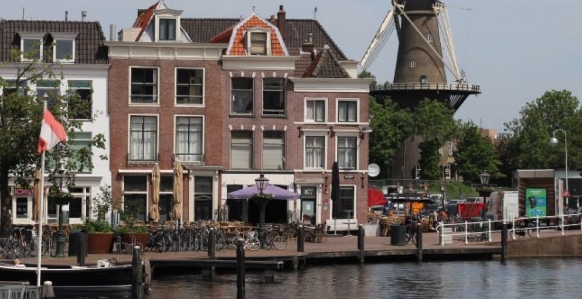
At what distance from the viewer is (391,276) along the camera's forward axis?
55596 millimetres

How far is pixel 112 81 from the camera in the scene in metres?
75.8

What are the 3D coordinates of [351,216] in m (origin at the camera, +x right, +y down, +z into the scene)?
(3.58, 3.96, 78.26)

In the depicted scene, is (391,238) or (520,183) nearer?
(391,238)

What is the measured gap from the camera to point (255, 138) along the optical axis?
255 ft

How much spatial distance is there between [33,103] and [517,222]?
97.2ft

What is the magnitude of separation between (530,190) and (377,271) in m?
22.2

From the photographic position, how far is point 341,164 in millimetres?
78390

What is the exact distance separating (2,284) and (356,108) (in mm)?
43643

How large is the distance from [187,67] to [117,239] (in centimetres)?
2167

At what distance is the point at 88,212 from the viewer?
7205 centimetres

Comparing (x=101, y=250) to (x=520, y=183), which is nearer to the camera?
(x=101, y=250)

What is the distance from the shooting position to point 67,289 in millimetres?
45332

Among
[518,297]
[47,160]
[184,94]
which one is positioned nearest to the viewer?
[518,297]

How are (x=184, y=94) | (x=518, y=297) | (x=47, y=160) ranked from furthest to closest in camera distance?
(x=184, y=94) > (x=47, y=160) > (x=518, y=297)

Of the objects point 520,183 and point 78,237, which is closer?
point 78,237

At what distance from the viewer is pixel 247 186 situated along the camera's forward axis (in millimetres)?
76692

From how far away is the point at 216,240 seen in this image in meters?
59.5

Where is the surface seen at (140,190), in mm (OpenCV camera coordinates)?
(-8422, 2304, 75382)

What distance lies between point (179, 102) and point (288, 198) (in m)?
9.86

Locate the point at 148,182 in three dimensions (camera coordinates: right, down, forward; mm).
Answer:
(-7987, 1874, 75298)

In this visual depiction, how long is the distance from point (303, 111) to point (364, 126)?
3720mm

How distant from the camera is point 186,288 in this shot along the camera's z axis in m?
49.0
